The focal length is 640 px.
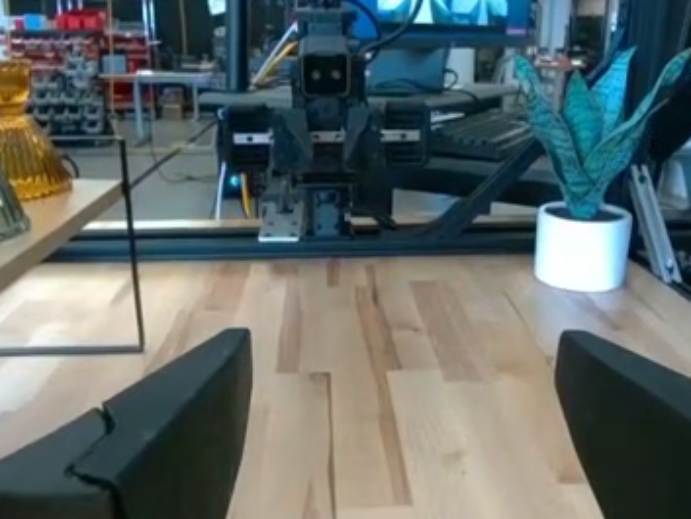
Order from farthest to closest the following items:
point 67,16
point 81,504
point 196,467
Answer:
1. point 67,16
2. point 196,467
3. point 81,504

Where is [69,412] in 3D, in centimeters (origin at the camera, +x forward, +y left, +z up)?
(37.2, 16.1, -8.9)

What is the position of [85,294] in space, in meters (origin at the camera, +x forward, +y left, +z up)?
(0.502, 0.206, -0.028)

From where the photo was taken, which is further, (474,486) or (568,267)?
(568,267)

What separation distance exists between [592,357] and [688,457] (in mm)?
23

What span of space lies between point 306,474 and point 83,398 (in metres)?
0.15

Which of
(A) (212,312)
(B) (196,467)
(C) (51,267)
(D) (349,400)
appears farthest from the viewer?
(C) (51,267)

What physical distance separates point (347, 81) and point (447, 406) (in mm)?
285

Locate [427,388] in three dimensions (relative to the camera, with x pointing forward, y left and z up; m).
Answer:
(0.399, -0.052, -0.081)

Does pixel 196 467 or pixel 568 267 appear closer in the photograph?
pixel 196 467

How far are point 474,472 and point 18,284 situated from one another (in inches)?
15.36

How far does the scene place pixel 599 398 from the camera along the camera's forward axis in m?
0.09

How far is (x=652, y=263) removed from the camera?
56.1 cm

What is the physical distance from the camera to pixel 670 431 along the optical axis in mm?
76

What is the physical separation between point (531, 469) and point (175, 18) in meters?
3.27

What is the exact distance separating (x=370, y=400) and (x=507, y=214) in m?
0.36

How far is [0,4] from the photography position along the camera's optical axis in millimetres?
3090

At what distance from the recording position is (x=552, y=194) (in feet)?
2.18

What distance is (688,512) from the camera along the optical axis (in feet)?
0.24

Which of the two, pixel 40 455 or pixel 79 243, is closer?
pixel 40 455

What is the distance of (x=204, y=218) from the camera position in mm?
699

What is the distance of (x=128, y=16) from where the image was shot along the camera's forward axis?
3157 millimetres

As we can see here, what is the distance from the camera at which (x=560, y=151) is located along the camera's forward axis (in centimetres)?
53.6
